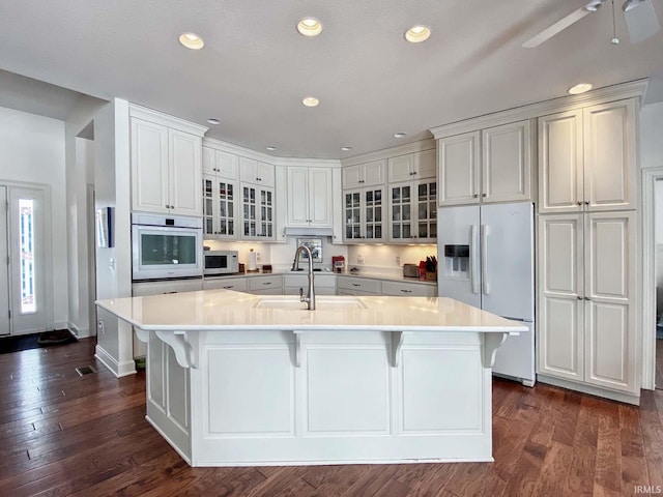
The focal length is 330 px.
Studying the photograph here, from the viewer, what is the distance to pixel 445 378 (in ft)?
6.20

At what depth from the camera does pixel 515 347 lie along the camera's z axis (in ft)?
10.1

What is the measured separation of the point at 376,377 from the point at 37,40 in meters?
3.00

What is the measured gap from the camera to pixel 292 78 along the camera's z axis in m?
2.56

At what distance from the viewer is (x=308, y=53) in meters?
2.23

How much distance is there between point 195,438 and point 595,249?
3.33 meters

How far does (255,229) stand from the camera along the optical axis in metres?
4.66

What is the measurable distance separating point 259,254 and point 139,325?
3.56 m

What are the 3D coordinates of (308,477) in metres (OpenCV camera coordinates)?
(-0.13, 1.25, 1.77)

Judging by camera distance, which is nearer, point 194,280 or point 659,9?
point 659,9

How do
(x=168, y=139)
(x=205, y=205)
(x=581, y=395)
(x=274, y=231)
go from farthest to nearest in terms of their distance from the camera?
(x=274, y=231) > (x=205, y=205) > (x=168, y=139) > (x=581, y=395)

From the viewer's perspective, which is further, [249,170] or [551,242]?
[249,170]

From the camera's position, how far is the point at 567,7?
5.79ft

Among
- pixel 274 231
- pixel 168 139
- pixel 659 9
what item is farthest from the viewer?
pixel 274 231

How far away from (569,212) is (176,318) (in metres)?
3.20

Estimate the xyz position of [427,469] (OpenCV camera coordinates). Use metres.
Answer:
(0.54, 1.25, 1.84)

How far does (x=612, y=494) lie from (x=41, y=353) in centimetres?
525

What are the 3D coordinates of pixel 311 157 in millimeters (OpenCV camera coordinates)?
(-303, -1362, 4895)

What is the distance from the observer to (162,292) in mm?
3316

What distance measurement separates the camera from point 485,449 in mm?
1909

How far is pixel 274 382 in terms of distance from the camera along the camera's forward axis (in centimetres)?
187

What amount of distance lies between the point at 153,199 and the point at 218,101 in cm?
116

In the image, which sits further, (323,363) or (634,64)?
(634,64)
